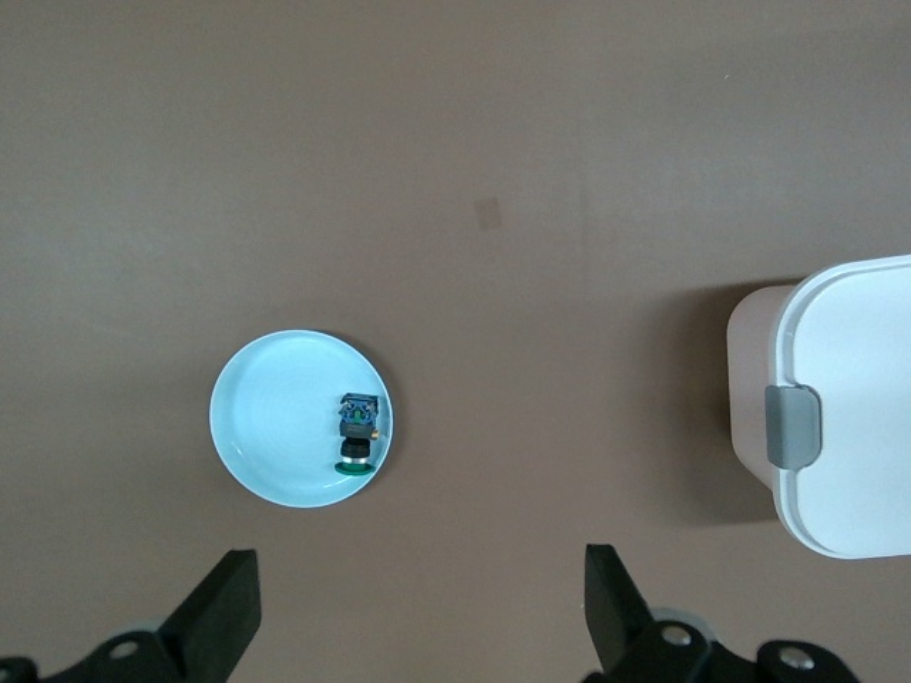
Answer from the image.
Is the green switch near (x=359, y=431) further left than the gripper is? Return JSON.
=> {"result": true}
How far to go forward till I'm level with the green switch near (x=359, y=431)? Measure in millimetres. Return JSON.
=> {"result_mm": 373}
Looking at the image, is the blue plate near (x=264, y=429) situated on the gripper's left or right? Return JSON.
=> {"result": "left"}
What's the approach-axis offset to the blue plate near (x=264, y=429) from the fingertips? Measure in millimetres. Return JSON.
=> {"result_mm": 399}
